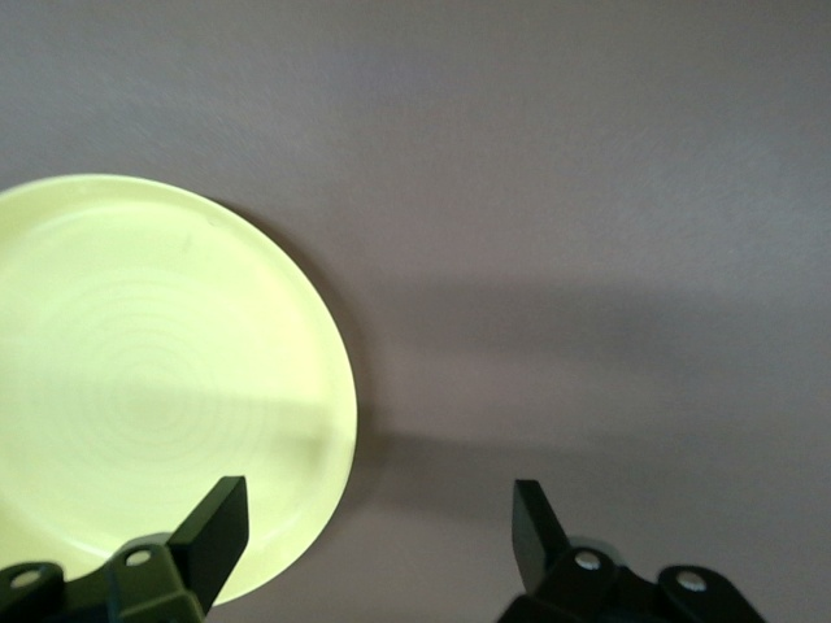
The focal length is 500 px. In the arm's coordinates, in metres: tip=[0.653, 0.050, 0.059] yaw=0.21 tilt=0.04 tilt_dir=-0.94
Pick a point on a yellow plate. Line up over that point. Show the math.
Yellow plate: at (174, 360)
Spot straight below the gripper: (390, 430)
Gap right in the image ≈ -0.089 m
Gap up in the image ≈ 0.034 m
Image right, in the arm's axes = (cos(yaw), sin(yaw)) = (cos(0.21), sin(0.21)) = (0.978, 0.208)
Image up, in the arm's axes = (-sin(yaw), cos(yaw)) = (-0.208, 0.978)
Move = gap right × image right + gap up × image up = -0.089 × (0.978, 0.208) + 0.034 × (-0.208, 0.978) = (-0.094, 0.015) m
Goal = tip + move = (0.653, 0.050) + (-0.094, 0.015) = (0.559, 0.065) m
Length of the move = √((-0.094)² + 0.015²) = 0.095 m
Lined up before the move (within 0.02 m)? 0.095 ≥ 0.02, so no
